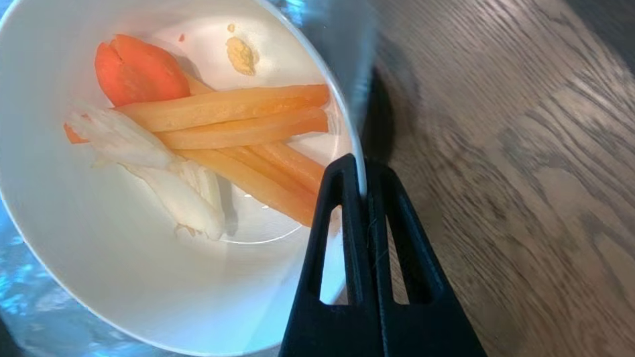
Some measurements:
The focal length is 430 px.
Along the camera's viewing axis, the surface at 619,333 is 0.461 metres out.
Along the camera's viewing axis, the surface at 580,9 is 0.416 metres out.
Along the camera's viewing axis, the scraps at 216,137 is 0.139 metres out.
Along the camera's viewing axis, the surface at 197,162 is 0.148 metres out.
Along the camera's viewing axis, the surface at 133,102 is 0.145 metres out.
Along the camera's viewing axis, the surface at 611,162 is 0.432 metres out.
